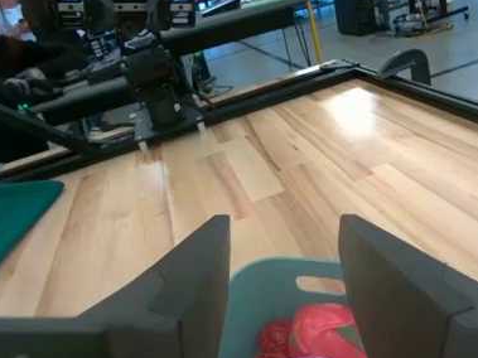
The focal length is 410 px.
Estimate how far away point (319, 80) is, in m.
0.773
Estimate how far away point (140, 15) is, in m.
0.548
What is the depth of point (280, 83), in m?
0.809
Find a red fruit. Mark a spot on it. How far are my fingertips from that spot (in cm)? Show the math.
Where the fingertips would meet: pixel (291, 226), depth ≈ 10.9 cm
Red fruit: pixel (273, 337), depth ≈ 26.8 cm
Forward = object depth - fingertip depth = 26.8 - 10.9 = 15.9 cm
Right of the fingertips ≈ 0.4 cm
Down from the fingertips ≈ 10.0 cm
Distance = √(forward² + right² + down²) = √(15.9² + 0.4² + 10.0²) = 18.8 cm
